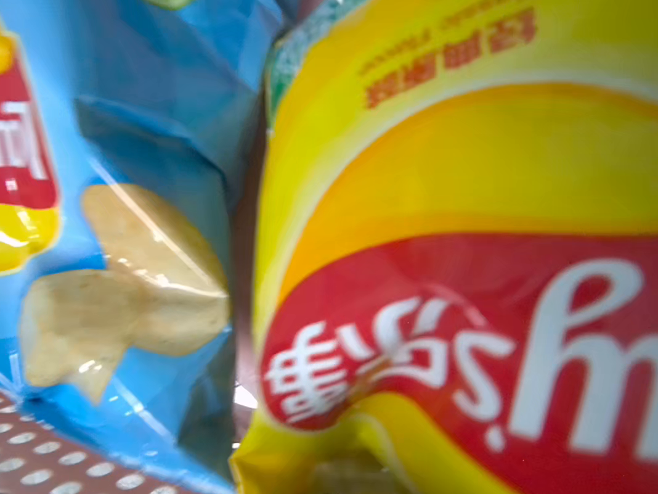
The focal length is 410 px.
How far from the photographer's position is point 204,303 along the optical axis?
4.58 inches

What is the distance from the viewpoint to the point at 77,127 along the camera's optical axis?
0.345ft

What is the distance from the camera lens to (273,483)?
0.289 feet

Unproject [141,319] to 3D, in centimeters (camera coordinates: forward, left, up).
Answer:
(11.4, 5.5, -2.0)

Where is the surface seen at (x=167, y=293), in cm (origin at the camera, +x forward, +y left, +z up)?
(11.5, 4.7, -1.3)

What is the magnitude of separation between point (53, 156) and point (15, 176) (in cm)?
1.5

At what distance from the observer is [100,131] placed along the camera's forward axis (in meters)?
0.109

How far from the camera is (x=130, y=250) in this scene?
111mm

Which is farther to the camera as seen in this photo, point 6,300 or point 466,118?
point 6,300

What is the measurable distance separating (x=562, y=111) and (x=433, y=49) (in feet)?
0.080

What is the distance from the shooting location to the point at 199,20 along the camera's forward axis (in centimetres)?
12.9

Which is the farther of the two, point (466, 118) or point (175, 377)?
point (175, 377)

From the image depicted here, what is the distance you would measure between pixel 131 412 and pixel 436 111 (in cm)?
10.9

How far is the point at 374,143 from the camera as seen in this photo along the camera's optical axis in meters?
0.085

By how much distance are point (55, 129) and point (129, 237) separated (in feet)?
0.106

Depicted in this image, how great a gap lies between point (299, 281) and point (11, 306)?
9.4 cm

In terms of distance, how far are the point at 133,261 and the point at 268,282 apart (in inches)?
1.72

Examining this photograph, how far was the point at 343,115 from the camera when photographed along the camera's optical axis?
9.1 cm

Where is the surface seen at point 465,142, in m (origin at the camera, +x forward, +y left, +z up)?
(0.076, -0.023, 0.016)

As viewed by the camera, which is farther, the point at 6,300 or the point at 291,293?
the point at 6,300

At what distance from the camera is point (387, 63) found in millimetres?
87
